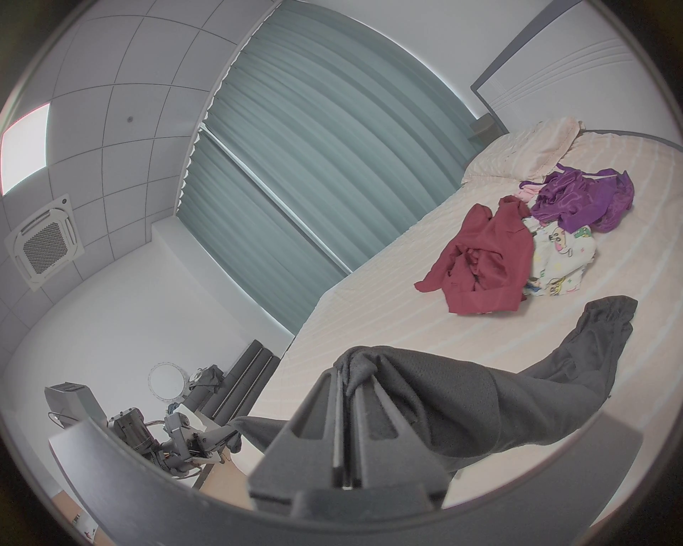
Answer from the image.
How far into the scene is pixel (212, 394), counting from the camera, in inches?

About 63.0 in

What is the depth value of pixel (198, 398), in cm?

About 147.5 cm

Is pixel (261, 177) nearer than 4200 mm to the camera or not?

Yep

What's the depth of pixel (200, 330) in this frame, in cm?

About 206.9 cm

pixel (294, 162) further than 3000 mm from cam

Nope

